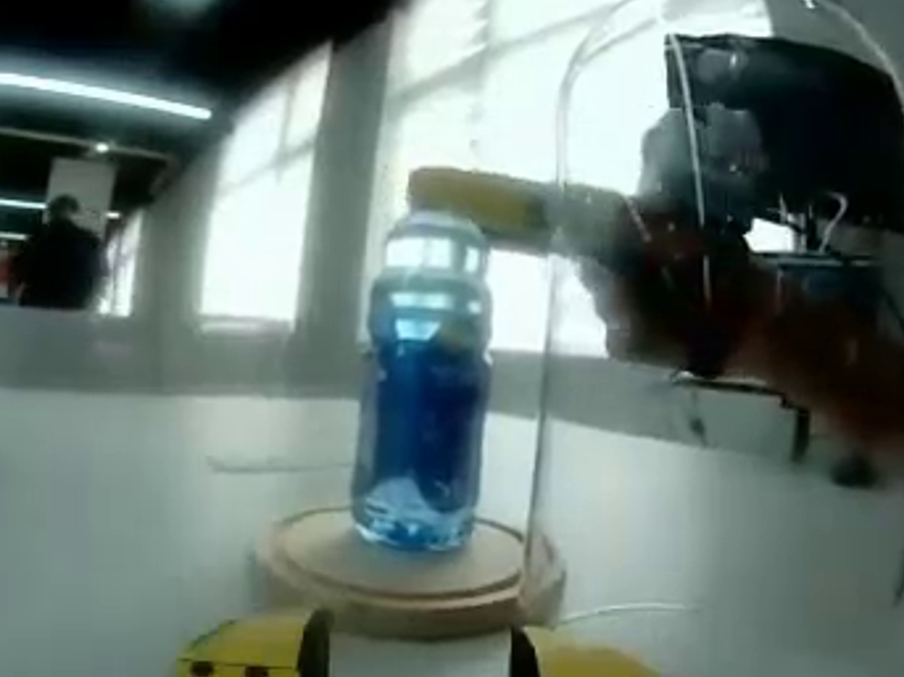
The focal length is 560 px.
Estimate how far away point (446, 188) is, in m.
0.286
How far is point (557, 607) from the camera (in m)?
0.272
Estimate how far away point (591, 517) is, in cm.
47.0
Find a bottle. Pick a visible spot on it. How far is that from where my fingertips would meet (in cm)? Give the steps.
Where the fingertips would meet: at (431, 600), depth ≈ 12.4 cm
Bottle: at (425, 317), depth ≈ 28.1 cm
Forward = object depth - fingertip depth = 28.1 - 12.4 = 15.7 cm
Right of the fingertips ≈ -0.6 cm
Down from the fingertips ≈ -8.5 cm
Straight-line distance = √(forward² + right² + down²) = √(15.7² + (-0.6)² + (-8.5)²) = 17.9 cm
